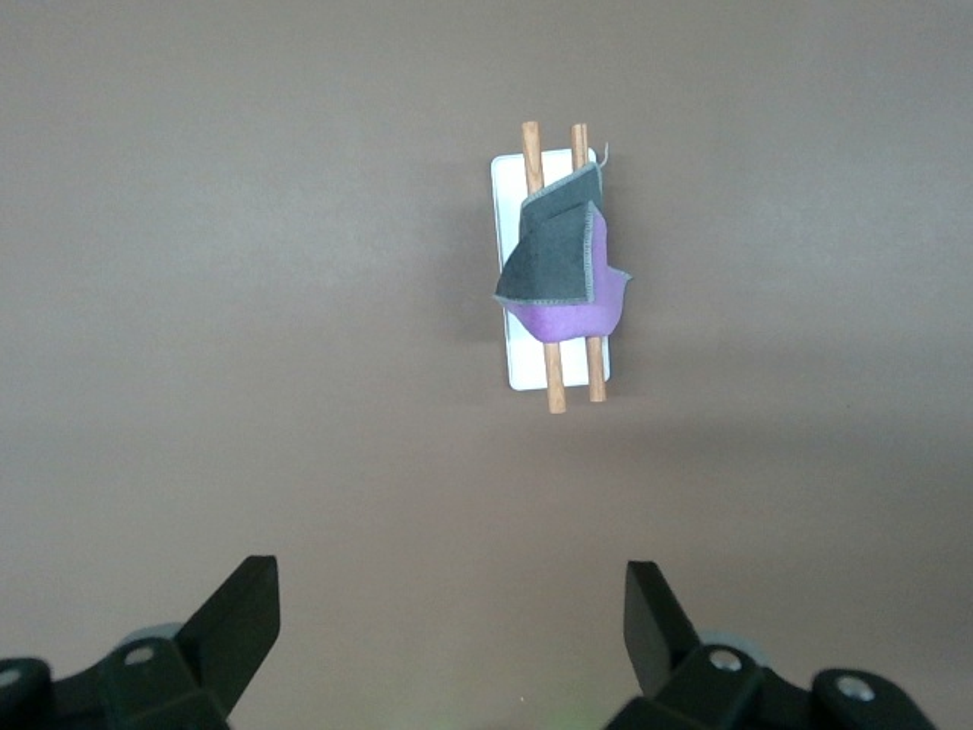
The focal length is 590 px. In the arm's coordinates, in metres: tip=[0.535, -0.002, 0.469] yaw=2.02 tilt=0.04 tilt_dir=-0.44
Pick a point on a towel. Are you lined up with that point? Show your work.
Towel: at (560, 257)
Spot straight below the gripper: (494, 380)
Error right in the picture ≈ 0.059 m
Error up in the picture ≈ 0.117 m
Picture right, in the arm's axes = (cos(yaw), sin(yaw)) = (cos(2.02), sin(2.02)) = (-0.434, 0.901)
Picture up, in the arm's axes = (-sin(yaw), cos(yaw)) = (-0.901, -0.434)
Move = error right * picture right + error up * picture up = 0.059 * (-0.434, 0.901) + 0.117 * (-0.901, -0.434) = (-0.131, 0.002) m
New position = tip + move = (0.535, -0.002) + (-0.131, 0.002) = (0.404, 0.000) m
Length of the move = sqrt((-0.131)^2 + 0.002^2) = 0.131 m
Lined up (within 0.02 m)? 0.131 >= 0.02, so no
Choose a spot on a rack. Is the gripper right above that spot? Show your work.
Rack: at (554, 373)
Spot straight below the gripper: (494, 380)
Error right in the picture ≈ 0.055 m
Error up in the picture ≈ 0.021 m
Picture right, in the arm's axes = (cos(yaw), sin(yaw)) = (cos(2.02), sin(2.02)) = (-0.434, 0.901)
Picture up, in the arm's axes = (-sin(yaw), cos(yaw)) = (-0.901, -0.434)
Move = error right * picture right + error up * picture up = 0.055 * (-0.434, 0.901) + 0.021 * (-0.901, -0.434) = (-0.043, 0.040) m
New position = tip + move = (0.535, -0.002) + (-0.043, 0.040) = (0.492, 0.038) m
Length of the move = sqrt((-0.043)^2 + 0.040^2) = 0.059 m
Lined up (within 0.02 m)? 0.059 >= 0.02, so no
